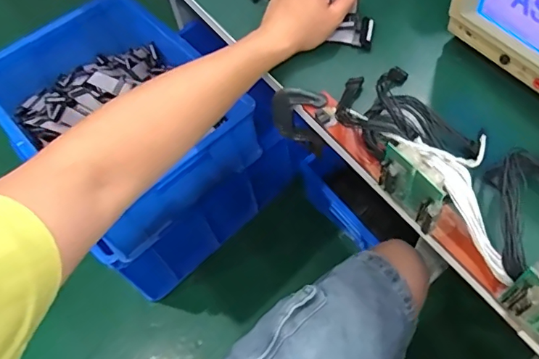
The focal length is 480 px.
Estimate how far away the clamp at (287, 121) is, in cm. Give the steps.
Edges: (316, 93), (316, 155)
Real size ≈ 7.0 cm
Apparent size = 155 − 93 = 62 px
Distance = focal length × real size / apparent size = 480 × 7.0 / 62 = 54.2 cm
